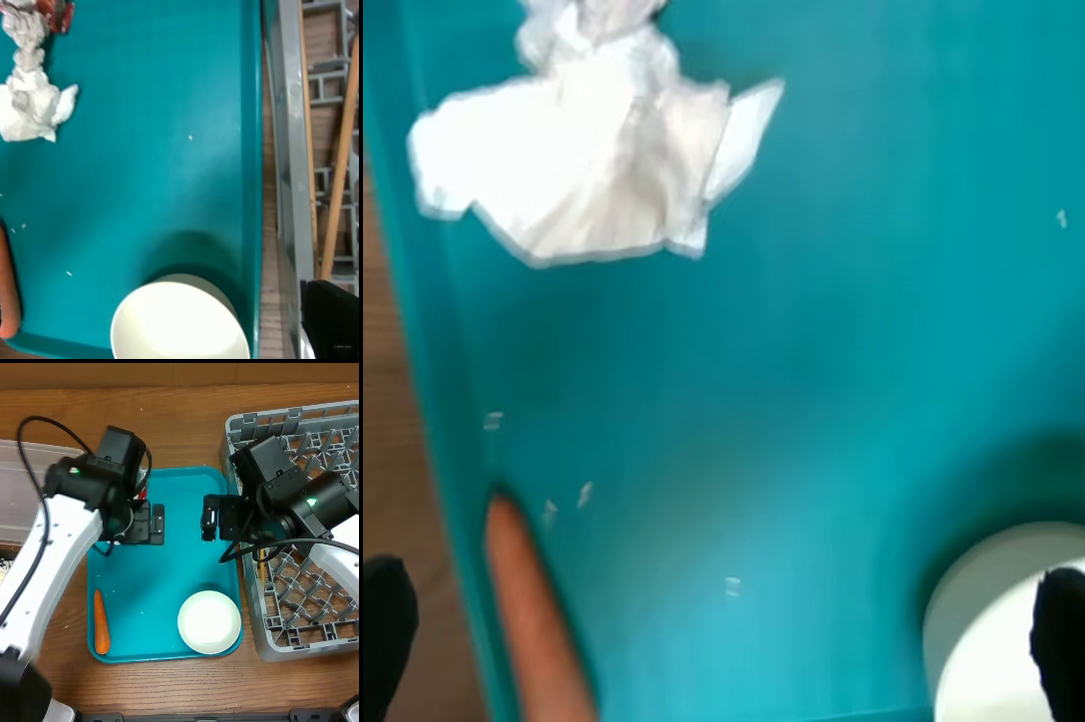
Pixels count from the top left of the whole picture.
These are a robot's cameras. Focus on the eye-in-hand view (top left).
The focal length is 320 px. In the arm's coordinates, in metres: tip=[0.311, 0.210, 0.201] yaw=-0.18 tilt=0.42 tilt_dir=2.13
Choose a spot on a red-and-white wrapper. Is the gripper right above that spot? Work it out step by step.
Red-and-white wrapper: pixel (57, 14)
Going straight down, the gripper lands at: (221, 190)
Error right in the picture ~ -0.156 m
Error up in the picture ~ 0.164 m
Picture right, in the arm's axes = (cos(yaw), sin(yaw)) = (cos(-0.18), sin(-0.18)) = (0.984, -0.179)
Picture up, in the arm's axes = (-sin(yaw), cos(yaw)) = (0.179, 0.984)
Move = error right * picture right + error up * picture up = -0.156 * (0.984, -0.179) + 0.164 * (0.179, 0.984) = (-0.124, 0.189) m
New position = tip + move = (0.311, 0.210) + (-0.124, 0.189) = (0.187, 0.399) m
Length of the move = sqrt((-0.124)**2 + 0.189**2) = 0.226 m
Lined up (within 0.02 m)? 0.226 >= 0.02, so no
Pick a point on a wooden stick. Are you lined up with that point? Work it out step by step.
Wooden stick: pixel (339, 159)
Going straight down, the gripper lands at: (221, 190)
Error right in the picture ~ 0.088 m
Error up in the picture ~ 0.032 m
Picture right, in the arm's axes = (cos(yaw), sin(yaw)) = (cos(-0.18), sin(-0.18)) = (0.984, -0.179)
Picture up, in the arm's axes = (-sin(yaw), cos(yaw)) = (0.179, 0.984)
Move = error right * picture right + error up * picture up = 0.088 * (0.984, -0.179) + 0.032 * (0.179, 0.984) = (0.092, 0.016) m
New position = tip + move = (0.311, 0.210) + (0.092, 0.016) = (0.403, 0.226) m
Length of the move = sqrt(0.092**2 + 0.016**2) = 0.093 m
Lined up (within 0.02 m)? 0.093 >= 0.02, so no
